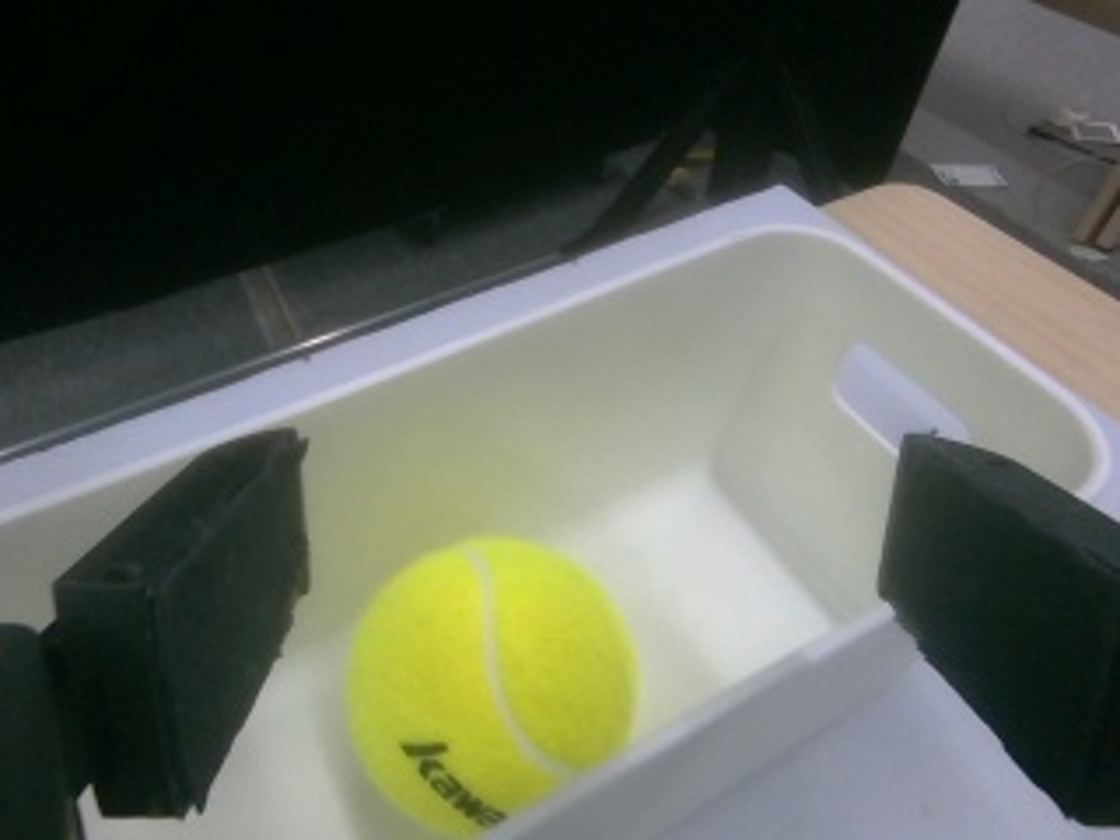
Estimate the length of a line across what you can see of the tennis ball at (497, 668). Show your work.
Actual size ≈ 6.1 cm
Edge pixels: (359, 751), (608, 602)
Size in the image = √((608 − 359)² + (751 − 602)²) = 290 px
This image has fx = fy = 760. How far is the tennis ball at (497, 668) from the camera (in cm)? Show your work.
Distance from the camera = focal length × actual size ÷ size in the image = 760 × 6.1 ÷ 290 = 16.0 cm
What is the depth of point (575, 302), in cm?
17.7
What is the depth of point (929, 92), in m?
1.875
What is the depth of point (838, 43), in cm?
115.8
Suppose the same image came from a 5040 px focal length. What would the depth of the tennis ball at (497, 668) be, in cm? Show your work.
Distance from the camera = focal length × actual size ÷ size in the image = 5040 × 6.1 ÷ 290 = 106.0 cm
